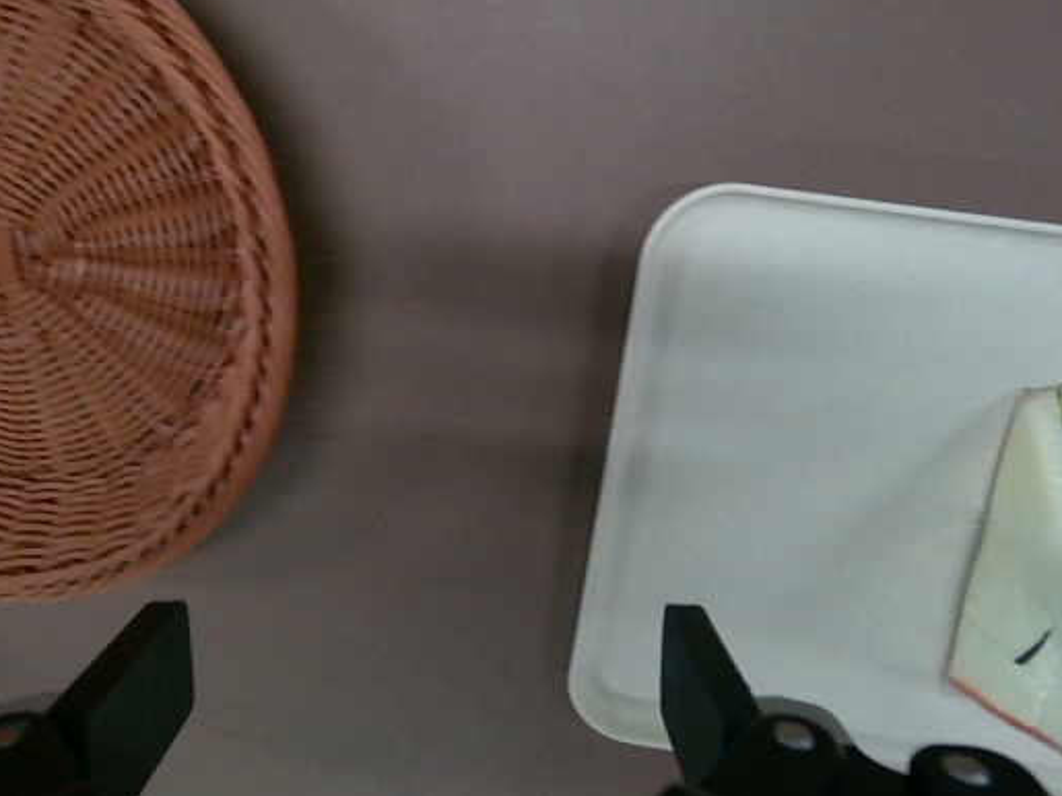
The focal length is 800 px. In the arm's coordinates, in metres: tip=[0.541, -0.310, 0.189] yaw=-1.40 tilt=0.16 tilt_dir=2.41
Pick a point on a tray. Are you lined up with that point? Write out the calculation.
Tray: pixel (776, 448)
Going straight down, the gripper lands at: (515, 364)
Offset right in the image ≈ 0.112 m
Offset up in the image ≈ -0.034 m
Image right, in the arm's axes = (cos(yaw), sin(yaw)) = (cos(-1.40), sin(-1.40)) = (0.170, -0.985)
Image up, in the arm's axes = (-sin(yaw), cos(yaw)) = (0.985, 0.170)
Move = offset right × image right + offset up × image up = 0.112 × (0.170, -0.985) + (-0.034) × (0.985, 0.170) = (-0.014, -0.116) m
Target = tip + move = (0.541, -0.310) + (-0.014, -0.116) = (0.527, -0.426) m
Length of the move = √((-0.014)² + (-0.116)²) = 0.117 m
Lined up (within 0.02 m)? 0.117 ≥ 0.02, so no
